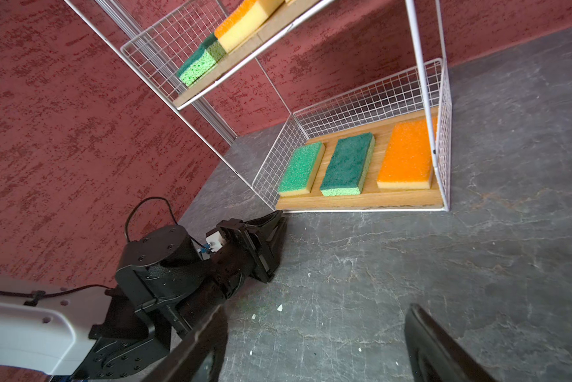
If the camera image is displayed rotated a half-turn, which side, left or right, would the light green sponge seen at 300,175 be on relative to the orange sponge seen at 407,162?
right

Using column numbers that increase to the right, is the column of the light green sponge seen at 300,175 the smaller number compared with the orange sponge seen at 407,162?
yes

Where would you grab the bottom board seen at 376,198, its left or right side, to pull it out toward the nearest side edge of the image?
right

